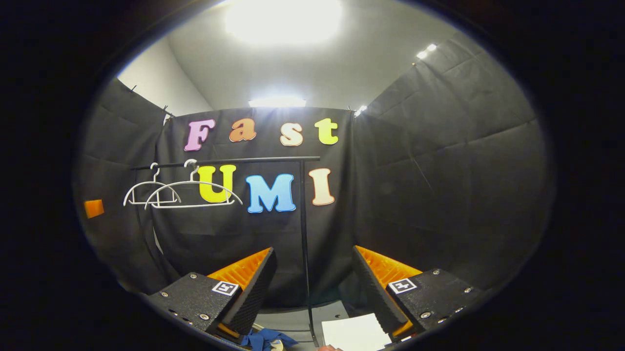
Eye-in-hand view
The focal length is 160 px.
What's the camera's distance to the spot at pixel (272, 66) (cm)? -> ~184.8 cm.
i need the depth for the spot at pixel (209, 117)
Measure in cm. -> ~107.6 cm.
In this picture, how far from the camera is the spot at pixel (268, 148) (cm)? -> ~118.2 cm.
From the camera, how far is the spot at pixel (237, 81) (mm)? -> ~2131 mm.
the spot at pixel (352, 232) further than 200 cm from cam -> Nope.
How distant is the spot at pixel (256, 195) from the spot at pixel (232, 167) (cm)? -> ~31.5 cm.
